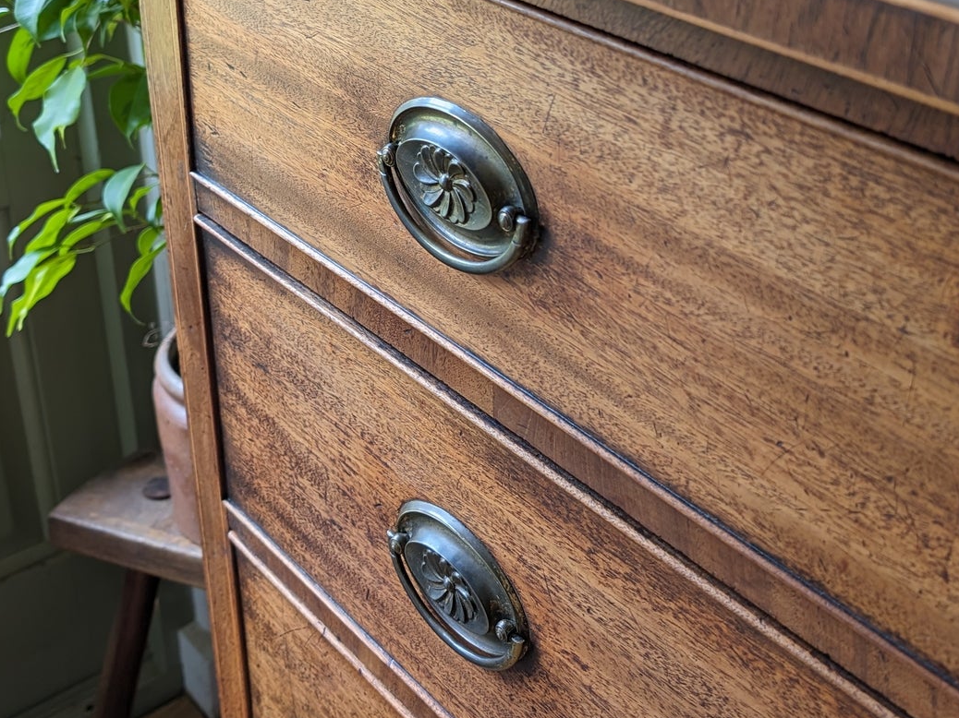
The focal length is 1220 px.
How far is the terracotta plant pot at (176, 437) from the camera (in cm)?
114.4
